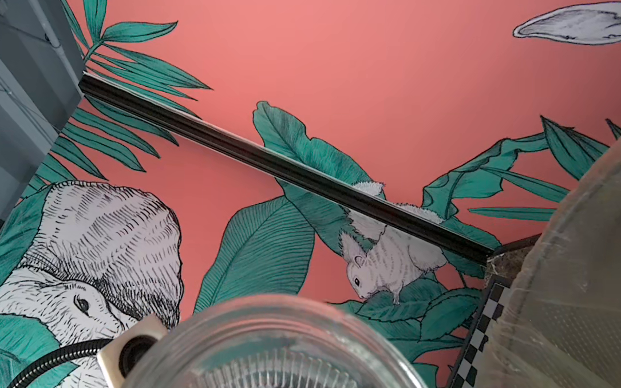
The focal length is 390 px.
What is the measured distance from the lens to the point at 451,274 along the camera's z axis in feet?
2.900

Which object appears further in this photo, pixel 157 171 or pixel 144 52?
pixel 157 171

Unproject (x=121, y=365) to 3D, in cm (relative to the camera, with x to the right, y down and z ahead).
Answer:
(-8.7, 7.3, 16.2)

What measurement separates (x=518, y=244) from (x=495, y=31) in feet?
1.522

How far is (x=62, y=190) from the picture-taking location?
0.723 m

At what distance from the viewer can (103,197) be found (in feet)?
2.426

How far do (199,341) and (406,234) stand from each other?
83.3cm

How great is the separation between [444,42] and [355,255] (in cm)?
45.7

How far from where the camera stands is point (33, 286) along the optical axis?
2.146ft

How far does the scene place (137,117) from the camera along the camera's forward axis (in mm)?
811

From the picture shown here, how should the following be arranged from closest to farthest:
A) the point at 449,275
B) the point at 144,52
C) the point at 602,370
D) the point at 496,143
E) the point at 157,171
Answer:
the point at 602,370 < the point at 496,143 < the point at 144,52 < the point at 157,171 < the point at 449,275

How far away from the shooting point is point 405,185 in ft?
2.552

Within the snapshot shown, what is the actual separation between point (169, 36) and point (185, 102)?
167mm

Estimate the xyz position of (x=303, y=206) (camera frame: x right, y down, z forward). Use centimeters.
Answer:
(-2.2, 2.8, 84.3)

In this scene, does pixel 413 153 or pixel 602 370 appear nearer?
pixel 602 370

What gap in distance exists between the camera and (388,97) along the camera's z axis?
593 millimetres

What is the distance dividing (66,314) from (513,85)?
2.584 feet

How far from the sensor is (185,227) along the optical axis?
762 millimetres

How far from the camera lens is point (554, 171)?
61.5cm

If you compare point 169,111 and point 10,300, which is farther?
point 169,111

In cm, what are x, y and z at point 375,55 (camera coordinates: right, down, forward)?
(8.2, -17.0, 53.9)

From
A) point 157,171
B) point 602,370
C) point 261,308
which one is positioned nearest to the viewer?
point 261,308

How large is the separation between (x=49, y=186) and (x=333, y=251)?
1.982 feet
